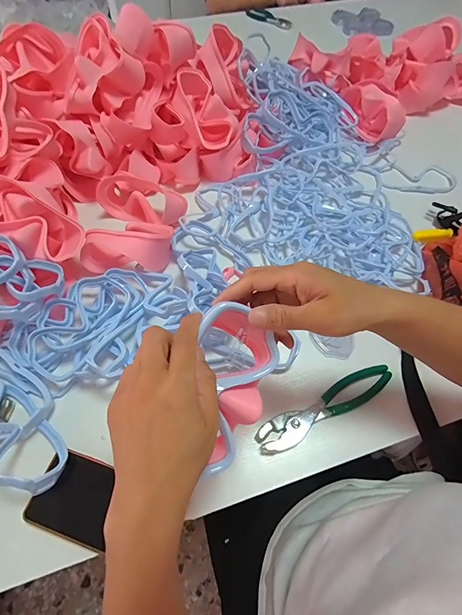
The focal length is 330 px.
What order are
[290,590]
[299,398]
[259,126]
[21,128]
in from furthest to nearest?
[259,126], [21,128], [299,398], [290,590]

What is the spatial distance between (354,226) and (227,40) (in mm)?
434

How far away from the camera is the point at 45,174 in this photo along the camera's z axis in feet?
1.707

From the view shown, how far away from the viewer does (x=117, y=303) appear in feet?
1.596

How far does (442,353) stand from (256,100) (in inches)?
23.14

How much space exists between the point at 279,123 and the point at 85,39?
0.352 metres

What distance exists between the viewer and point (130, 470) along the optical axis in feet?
0.699

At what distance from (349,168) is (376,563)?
0.634 metres

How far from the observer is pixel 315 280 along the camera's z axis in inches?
10.48

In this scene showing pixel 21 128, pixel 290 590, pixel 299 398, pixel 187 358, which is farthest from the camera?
pixel 21 128

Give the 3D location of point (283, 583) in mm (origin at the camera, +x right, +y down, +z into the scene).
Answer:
(59, 312, 379)

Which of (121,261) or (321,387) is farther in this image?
(121,261)

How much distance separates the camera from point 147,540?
202 mm

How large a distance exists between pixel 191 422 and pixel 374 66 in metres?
0.878

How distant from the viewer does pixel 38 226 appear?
0.466 m

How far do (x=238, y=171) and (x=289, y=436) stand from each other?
1.505 feet

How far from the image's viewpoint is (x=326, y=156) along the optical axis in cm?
65.8

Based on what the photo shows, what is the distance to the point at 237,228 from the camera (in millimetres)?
597

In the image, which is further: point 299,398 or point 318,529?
point 299,398

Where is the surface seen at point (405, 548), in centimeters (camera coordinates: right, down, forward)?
(12.8, 17.7, 24.6)

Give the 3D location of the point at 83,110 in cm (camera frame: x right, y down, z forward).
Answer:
(-24.2, -32.4, 54.7)

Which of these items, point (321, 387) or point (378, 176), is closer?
point (321, 387)

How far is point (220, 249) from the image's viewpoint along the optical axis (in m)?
0.564
